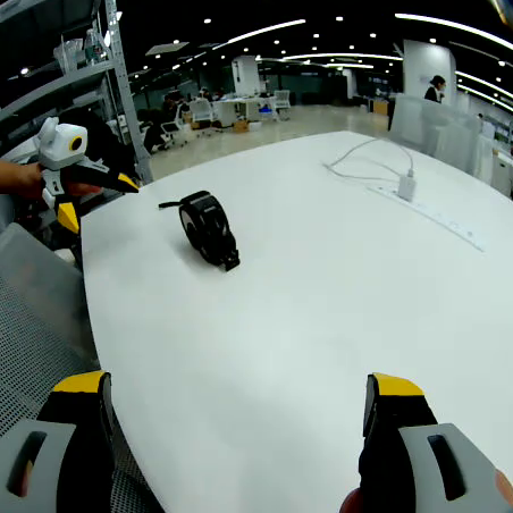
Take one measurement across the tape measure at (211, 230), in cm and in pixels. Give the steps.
Real span ≈ 11.3 cm
Edges: (183, 197), (239, 263)
Span in pixels = √((239 − 183)² + (263 − 197)²) = 87 px
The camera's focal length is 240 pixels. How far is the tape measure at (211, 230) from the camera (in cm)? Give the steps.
Depth = focal length × real span / span in pixels = 240 × 11.3 / 87 = 31.2 cm
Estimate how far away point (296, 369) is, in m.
0.201
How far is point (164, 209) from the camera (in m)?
0.477
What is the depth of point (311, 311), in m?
0.249
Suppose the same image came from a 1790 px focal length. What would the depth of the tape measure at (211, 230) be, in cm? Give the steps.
Depth = focal length × real span / span in pixels = 1790 × 11.3 / 87 = 232.5 cm
